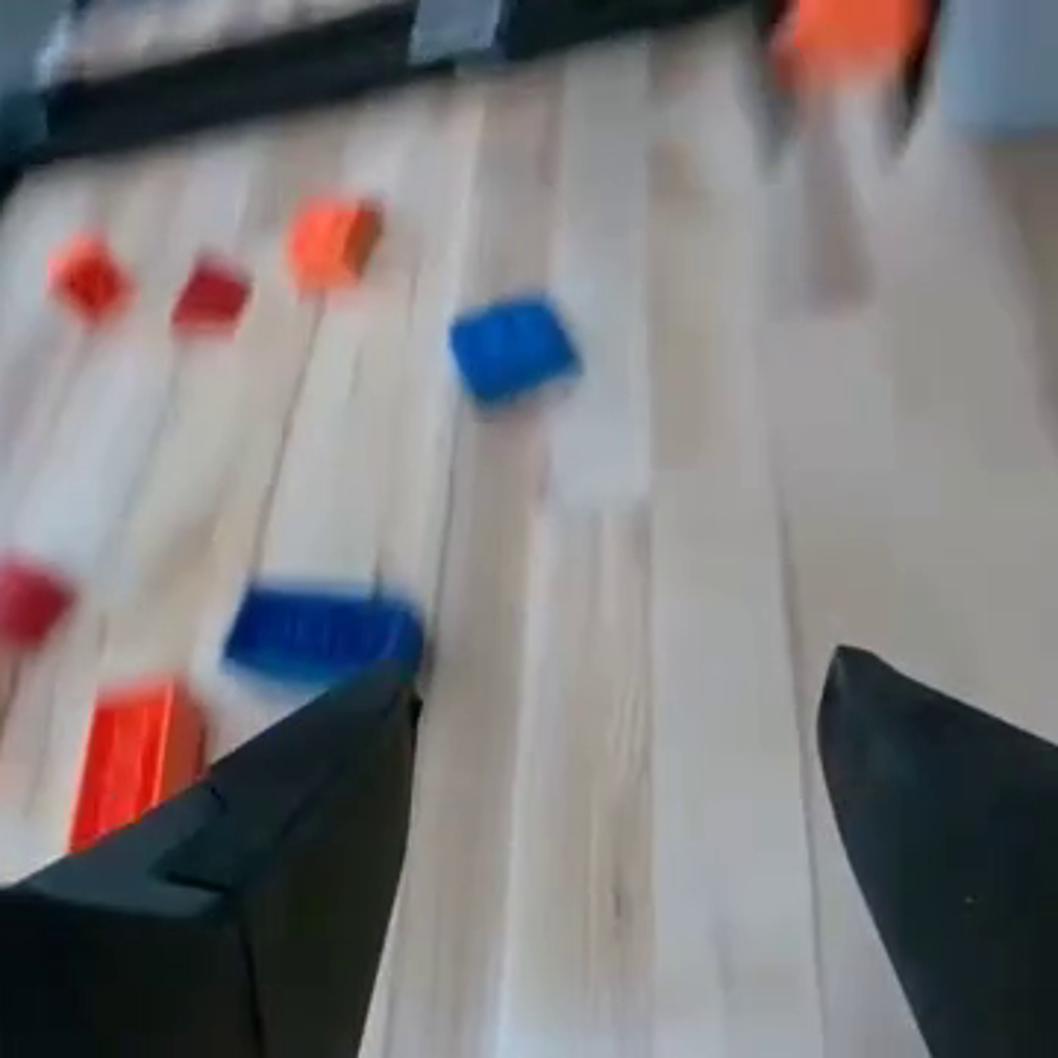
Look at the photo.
The orange brick at x=336, y=221 has a width of 3.9 cm.
Between the orange brick at x=336, y=221 and the red block at x=24, y=598, the one closer to the camera is the red block.
distance from the red block at x=24, y=598 to the orange brick at x=336, y=221 is roughly 22.0 cm
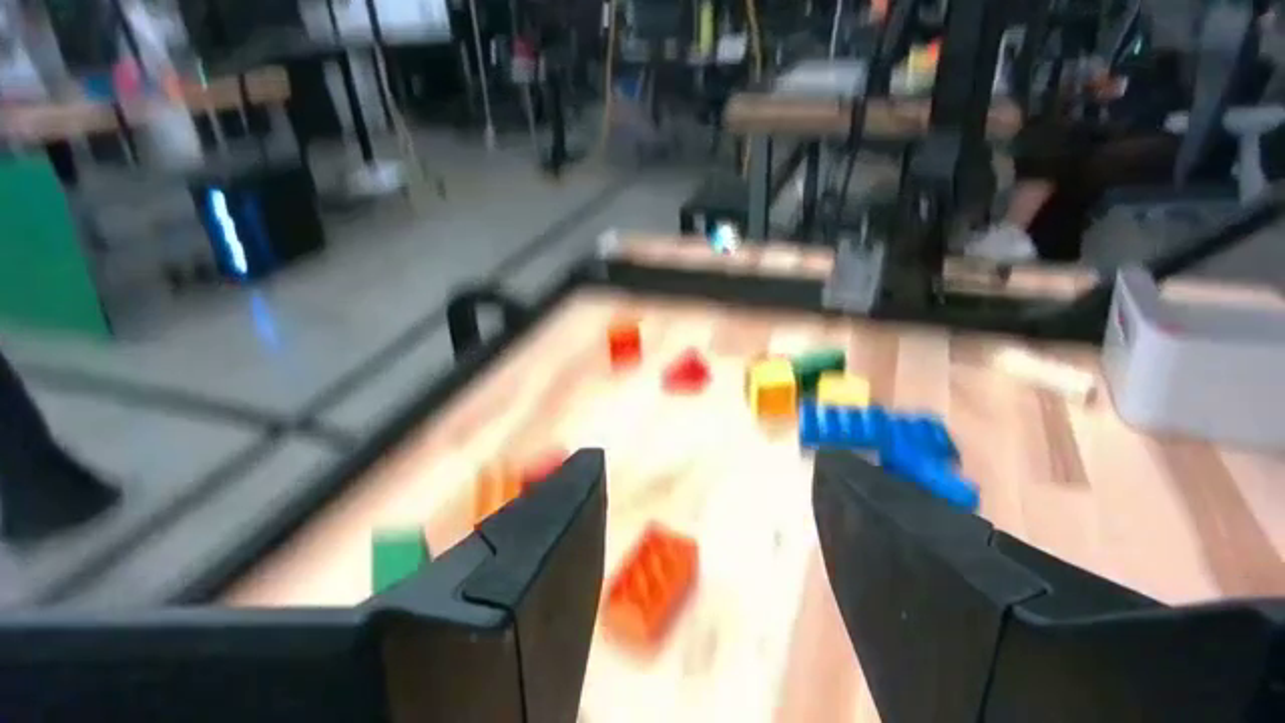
The orange block at x=653, y=581 has a width of 3.7 cm.
Between the yellow block at x=840, y=388 and the orange block at x=653, y=581, the one closer to the camera is the orange block.
distance from the yellow block at x=840, y=388 to the orange block at x=653, y=581 is roughly 24.4 cm
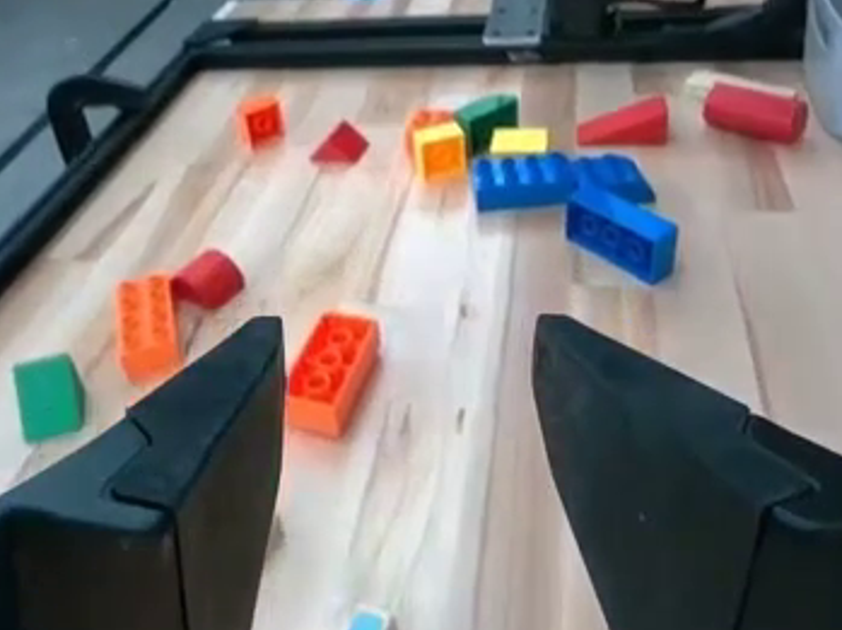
Between the orange block at x=331, y=372 and the yellow block at x=517, y=141, the one closer to the camera is the orange block.
distance from the orange block at x=331, y=372 to the yellow block at x=517, y=141 is roughly 24.3 cm
